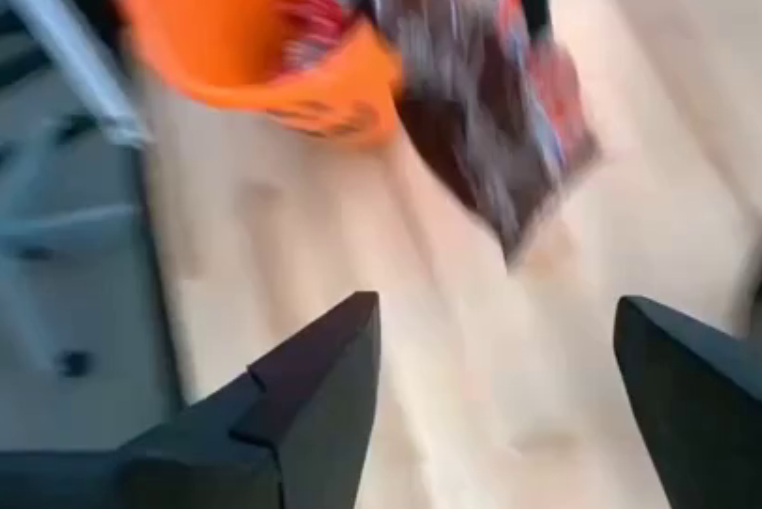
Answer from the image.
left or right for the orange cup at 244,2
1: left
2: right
1
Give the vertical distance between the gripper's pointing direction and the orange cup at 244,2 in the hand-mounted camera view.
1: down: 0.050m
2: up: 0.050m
2
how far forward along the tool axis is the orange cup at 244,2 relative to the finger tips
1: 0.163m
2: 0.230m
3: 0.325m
3
